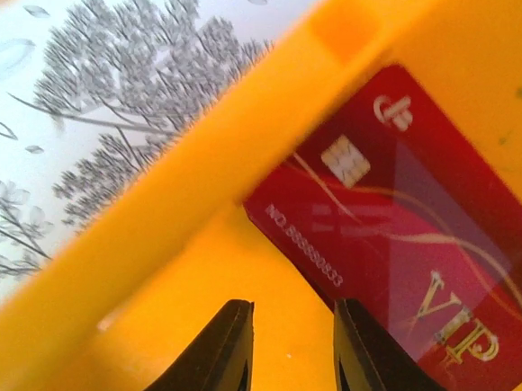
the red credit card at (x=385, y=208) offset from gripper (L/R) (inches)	right by 0.9
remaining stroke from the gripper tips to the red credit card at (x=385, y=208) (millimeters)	15
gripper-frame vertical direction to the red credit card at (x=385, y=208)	up
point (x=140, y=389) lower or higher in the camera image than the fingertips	lower
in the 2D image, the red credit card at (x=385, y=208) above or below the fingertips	above
